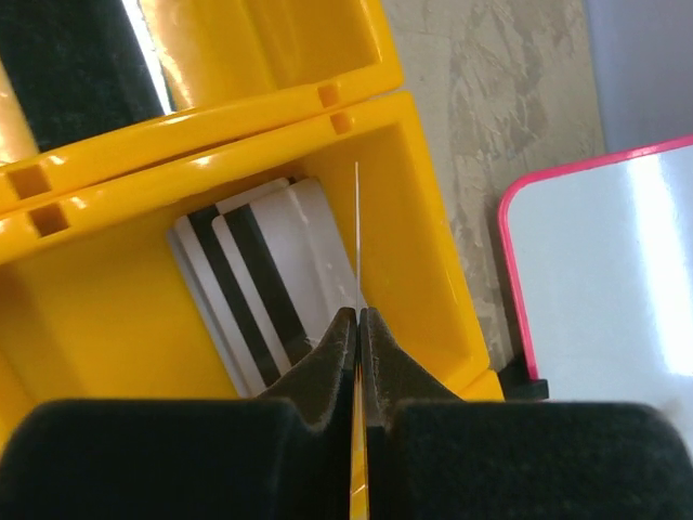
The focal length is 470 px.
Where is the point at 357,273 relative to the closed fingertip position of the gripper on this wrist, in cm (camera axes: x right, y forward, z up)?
(0.2, 7.7, 1.1)

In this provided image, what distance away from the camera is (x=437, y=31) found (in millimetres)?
284

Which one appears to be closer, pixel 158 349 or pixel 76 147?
pixel 76 147

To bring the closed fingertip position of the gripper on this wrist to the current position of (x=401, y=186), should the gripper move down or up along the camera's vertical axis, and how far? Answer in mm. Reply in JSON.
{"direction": "up", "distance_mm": 46}

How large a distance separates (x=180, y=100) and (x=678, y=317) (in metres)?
0.29

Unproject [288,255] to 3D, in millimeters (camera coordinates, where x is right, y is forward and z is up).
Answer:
(-26, 213, 2)

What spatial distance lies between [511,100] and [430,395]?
294 millimetres

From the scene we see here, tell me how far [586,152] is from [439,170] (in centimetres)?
16.4

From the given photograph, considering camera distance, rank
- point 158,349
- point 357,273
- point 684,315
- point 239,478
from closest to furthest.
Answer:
point 239,478 → point 158,349 → point 357,273 → point 684,315

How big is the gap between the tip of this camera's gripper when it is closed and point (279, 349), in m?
0.07

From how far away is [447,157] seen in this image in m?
0.29

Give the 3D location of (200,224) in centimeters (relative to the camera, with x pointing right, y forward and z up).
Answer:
(-5.9, 19.3, 1.4)

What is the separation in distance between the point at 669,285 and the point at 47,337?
0.32 m

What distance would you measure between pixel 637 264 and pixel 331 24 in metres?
0.22

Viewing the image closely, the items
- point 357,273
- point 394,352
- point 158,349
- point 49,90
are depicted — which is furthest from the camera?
point 357,273

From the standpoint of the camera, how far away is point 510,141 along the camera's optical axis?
1.052 feet

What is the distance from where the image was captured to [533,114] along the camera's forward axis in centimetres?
33.4

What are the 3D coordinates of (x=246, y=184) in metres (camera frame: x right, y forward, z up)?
(-0.042, 0.201, 0.032)

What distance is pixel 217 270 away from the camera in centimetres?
19.7

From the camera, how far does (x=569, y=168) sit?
272 mm

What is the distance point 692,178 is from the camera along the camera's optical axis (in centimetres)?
25.4

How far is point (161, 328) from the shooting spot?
0.20 metres

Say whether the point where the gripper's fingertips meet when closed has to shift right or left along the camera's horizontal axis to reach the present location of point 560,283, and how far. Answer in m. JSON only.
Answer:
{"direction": "right", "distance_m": 0.128}

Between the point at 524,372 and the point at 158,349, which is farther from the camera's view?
the point at 524,372

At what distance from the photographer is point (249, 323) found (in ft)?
0.67

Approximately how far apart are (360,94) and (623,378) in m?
0.25

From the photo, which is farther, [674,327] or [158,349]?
[674,327]
